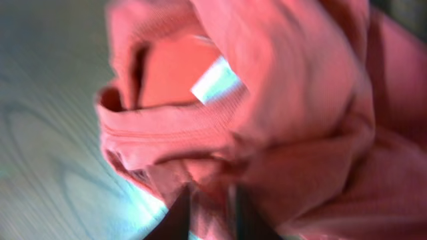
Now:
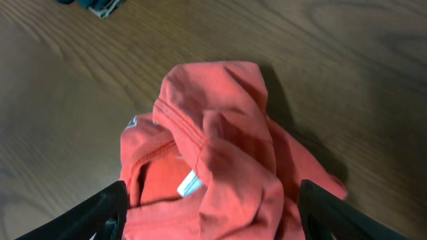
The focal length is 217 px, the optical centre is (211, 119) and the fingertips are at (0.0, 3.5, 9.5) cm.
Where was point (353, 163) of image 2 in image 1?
out of view
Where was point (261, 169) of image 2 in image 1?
[349, 48]
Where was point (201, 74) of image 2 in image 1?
out of view
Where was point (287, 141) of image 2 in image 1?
[381, 26]
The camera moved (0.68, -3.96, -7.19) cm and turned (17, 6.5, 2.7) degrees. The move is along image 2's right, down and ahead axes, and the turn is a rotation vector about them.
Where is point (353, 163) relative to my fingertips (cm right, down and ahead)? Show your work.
Match in image 1: out of view, so can't triangulate
Depth by eye ≈ 24.1 cm
Right of the camera = (x − centre x) × depth / focal length = (353 − 211) × 24.1 / 217 = 15.8 cm
Down from the camera = (y − centre y) × depth / focal length = (163 − 119) × 24.1 / 217 = 4.9 cm
Offset = (right, down, depth) − fingertips = (15.8, 4.9, 24.1) − (0.0, 3.5, 9.5) = (15.8, 1.4, 14.6) cm
Would the fingertips close on that exact spot? no
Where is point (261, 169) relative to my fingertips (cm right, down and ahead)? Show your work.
Match in image 1: (349, 48)
Lens distortion: small
With the camera's turn undone = (349, 48) rotated by (-17, -6.5, -2.7) degrees = (309, 112)
Parallax in y = 112 − 169 = -57 px
Pixels from centre = 112 − 119 = -7 px
Depth = (focal length × move down − pixels from centre × move ahead) / parallax = (217 × (-3.96) − (-7) × (-7.19)) / (-57) = (-859.32 − 50.33) / (-57) = -909.65 / (-57) = 16.0 cm
Right of the camera = (x − centre x) × depth / focal length = (261 − 211) × 16.0 / 217 = 3.7 cm
Down from the camera = (y − centre y) × depth / focal length = (169 − 119) × 16.0 / 217 = 3.7 cm
Offset = (right, down, depth) − fingertips = (3.7, 3.7, 16.0) − (0.0, 3.5, 9.5) = (3.7, 0.2, 6.5) cm
Would the fingertips close on that exact spot? no
